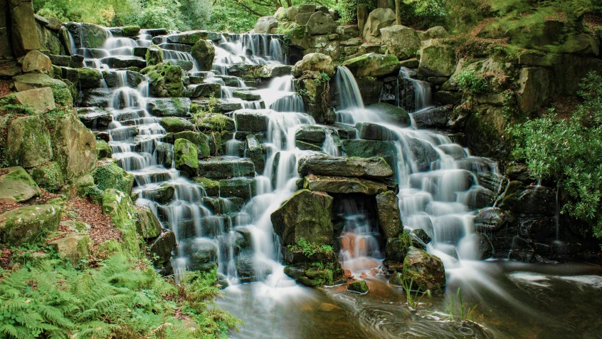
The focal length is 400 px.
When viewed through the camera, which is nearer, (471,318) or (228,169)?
(471,318)

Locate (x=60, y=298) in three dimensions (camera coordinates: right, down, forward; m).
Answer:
(-2.23, 1.19, 3.67)

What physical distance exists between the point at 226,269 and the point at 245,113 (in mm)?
4705

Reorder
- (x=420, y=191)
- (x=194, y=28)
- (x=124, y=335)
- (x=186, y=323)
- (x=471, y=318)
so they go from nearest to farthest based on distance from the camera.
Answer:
1. (x=124, y=335)
2. (x=186, y=323)
3. (x=471, y=318)
4. (x=420, y=191)
5. (x=194, y=28)

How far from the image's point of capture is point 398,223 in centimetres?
854

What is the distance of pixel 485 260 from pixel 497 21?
6485 millimetres

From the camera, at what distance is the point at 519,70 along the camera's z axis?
11287mm

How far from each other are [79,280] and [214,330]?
1837 millimetres

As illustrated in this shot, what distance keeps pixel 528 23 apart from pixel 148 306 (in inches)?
393

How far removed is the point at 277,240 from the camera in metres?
8.50

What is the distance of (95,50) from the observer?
1495 cm

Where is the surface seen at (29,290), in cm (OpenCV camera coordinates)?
(-250, 111, 366)

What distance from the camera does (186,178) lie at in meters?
9.09

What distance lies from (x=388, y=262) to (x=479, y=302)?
1837 mm

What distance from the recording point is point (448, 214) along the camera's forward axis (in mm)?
9816

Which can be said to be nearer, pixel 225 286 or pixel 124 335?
pixel 124 335

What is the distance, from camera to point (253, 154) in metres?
10.1

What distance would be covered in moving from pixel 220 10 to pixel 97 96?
17.2m

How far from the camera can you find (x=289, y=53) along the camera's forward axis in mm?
19249

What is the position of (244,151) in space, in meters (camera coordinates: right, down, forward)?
(-1.49, -0.48, 10.46)

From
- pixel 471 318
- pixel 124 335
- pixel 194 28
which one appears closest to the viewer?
pixel 124 335

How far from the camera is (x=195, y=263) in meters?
7.65

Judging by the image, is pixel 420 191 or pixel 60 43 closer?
pixel 420 191
